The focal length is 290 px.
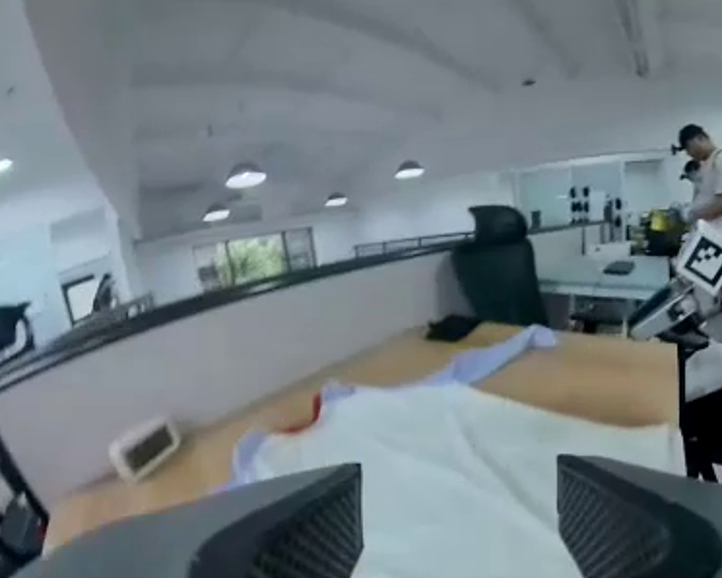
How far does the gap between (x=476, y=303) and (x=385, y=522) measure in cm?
87.3

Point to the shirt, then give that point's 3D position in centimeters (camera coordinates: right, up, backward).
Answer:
(447,470), at (10.6, -24.9, -34.3)

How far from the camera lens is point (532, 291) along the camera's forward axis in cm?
116.0

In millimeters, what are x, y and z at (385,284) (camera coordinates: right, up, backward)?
(76, 16, -947)

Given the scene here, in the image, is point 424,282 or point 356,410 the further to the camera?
point 424,282

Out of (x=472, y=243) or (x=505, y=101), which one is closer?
(x=472, y=243)

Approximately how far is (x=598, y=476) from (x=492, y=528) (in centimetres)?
28.9

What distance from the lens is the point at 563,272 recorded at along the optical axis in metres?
1.45

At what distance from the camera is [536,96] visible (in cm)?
410.3

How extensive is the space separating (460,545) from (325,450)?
0.895ft

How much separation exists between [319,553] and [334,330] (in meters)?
0.79

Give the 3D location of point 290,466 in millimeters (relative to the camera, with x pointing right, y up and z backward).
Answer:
(-124, -269, -424)

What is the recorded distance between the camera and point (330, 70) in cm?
365.2

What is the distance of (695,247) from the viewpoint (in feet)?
0.71

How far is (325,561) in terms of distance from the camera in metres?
0.06

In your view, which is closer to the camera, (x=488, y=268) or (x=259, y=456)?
(x=259, y=456)

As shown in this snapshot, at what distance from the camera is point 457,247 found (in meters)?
1.06

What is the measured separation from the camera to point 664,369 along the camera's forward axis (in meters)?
0.37
